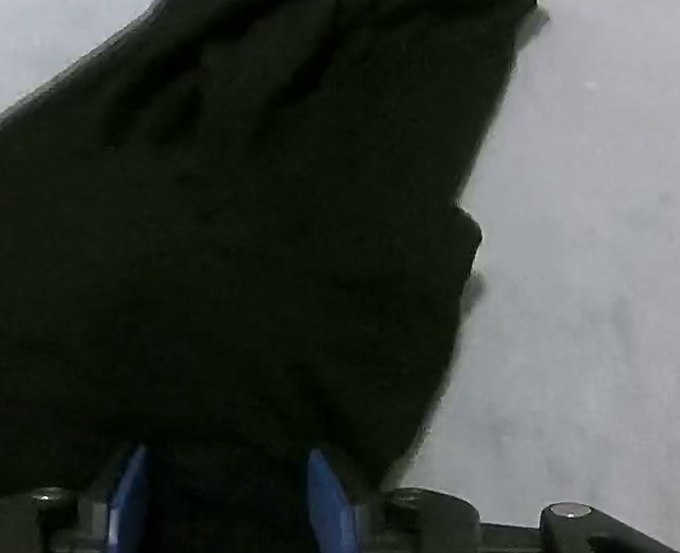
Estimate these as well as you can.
**What's the length of the vector from pixel (10, 436) to pixel (560, 394)? (Unit: centimetres) No need to be exact. Reply in plain English.**
~13 cm

**Camera-to-pixel (560, 394) range? (Unit: centimetres) No need to be exact. Reply in plain English.**
18 cm.

**Okay, how far behind pixel (491, 297) does pixel (442, 124) sit? (Unit: centimetres) No need to be exact. Reply in plain English.**
About 6 cm further away.

**Of pixel (182, 514) and pixel (497, 307), which one is farther from the camera? Reply in plain English.**
pixel (497, 307)

**Between pixel (10, 436) and pixel (38, 127), which is further from where the shot was taken? Reply in plain English.**
Pixel (38, 127).

**how far between pixel (491, 297) and pixel (38, 127)
(Unit: centimetres) No need to be exact. Reply in plain English.**
Just about 18 cm.

